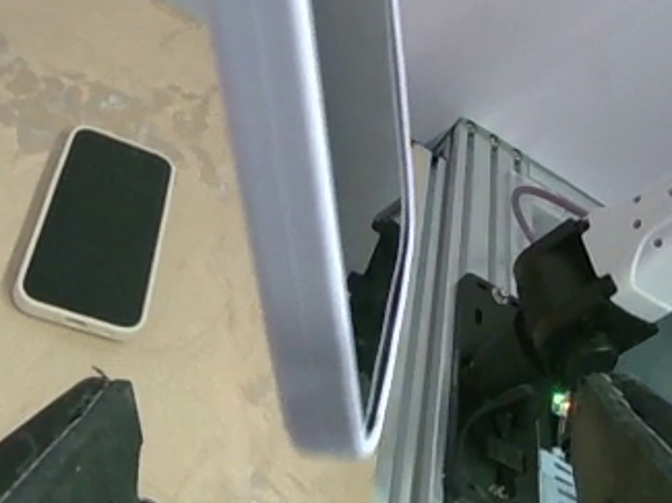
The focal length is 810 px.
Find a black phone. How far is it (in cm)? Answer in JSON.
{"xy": [89, 261], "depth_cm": 47.7}
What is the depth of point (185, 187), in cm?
57.6
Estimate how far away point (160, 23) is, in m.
0.69
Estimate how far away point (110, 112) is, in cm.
58.8
